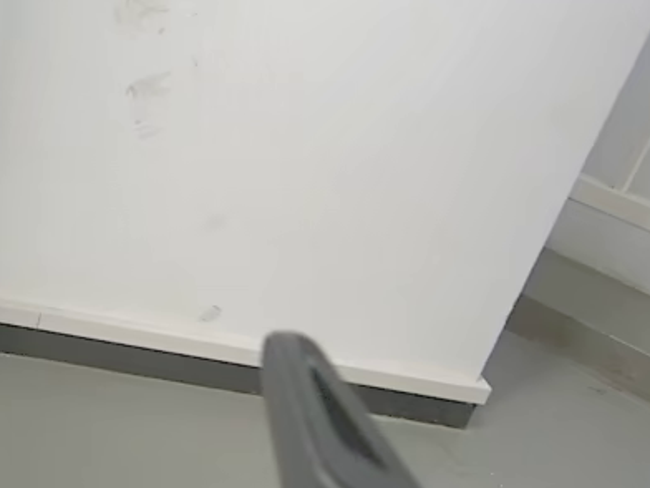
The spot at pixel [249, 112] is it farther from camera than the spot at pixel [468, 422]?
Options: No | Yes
No
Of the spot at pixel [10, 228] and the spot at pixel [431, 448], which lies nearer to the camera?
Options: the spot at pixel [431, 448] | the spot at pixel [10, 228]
the spot at pixel [10, 228]
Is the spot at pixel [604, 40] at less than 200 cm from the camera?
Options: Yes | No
Yes
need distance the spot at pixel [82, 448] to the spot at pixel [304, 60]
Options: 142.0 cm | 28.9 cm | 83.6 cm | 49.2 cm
49.2 cm
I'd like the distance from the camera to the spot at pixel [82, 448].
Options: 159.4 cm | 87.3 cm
87.3 cm
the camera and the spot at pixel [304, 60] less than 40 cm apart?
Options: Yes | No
No
